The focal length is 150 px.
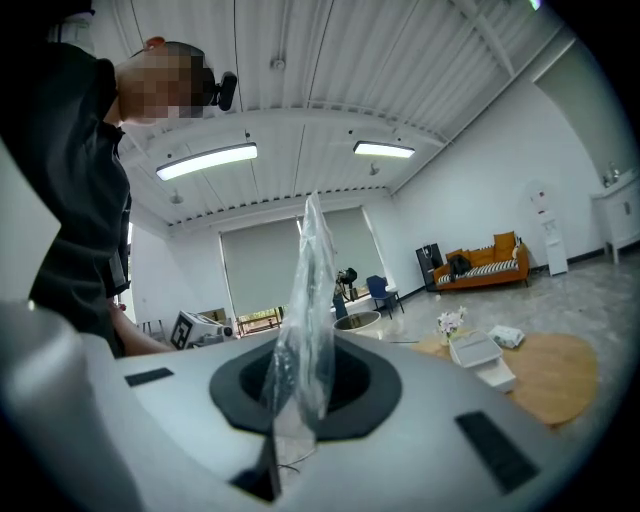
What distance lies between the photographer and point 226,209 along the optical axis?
285.4 cm

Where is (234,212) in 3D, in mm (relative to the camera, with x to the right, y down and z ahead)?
(-1672, -865, 2896)

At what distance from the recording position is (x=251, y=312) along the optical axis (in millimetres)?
2787

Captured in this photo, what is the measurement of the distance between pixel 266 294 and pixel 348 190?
3107mm

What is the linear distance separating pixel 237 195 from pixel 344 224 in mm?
2442

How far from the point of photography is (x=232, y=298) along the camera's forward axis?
2.770m

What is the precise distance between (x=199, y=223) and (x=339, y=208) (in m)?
3.189

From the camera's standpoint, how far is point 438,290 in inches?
107.40

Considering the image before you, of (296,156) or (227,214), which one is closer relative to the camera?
(296,156)

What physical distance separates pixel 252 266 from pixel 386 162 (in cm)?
357.6

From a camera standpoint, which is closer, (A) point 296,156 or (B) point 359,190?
(A) point 296,156

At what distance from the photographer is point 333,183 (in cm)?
312.8

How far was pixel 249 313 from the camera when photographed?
9.113ft

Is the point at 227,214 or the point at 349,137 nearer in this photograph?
the point at 349,137

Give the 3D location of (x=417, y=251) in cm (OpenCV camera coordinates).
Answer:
(247.4, -5.2, 320.6)

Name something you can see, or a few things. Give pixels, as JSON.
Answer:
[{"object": "wide window", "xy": [260, 269]}, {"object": "white wall", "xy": [520, 170]}, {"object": "ribbed white ceiling", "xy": [400, 70]}, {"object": "orange sofa", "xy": [491, 261]}]

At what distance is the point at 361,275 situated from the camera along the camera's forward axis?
341.3 centimetres

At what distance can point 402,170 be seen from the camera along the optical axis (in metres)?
3.159
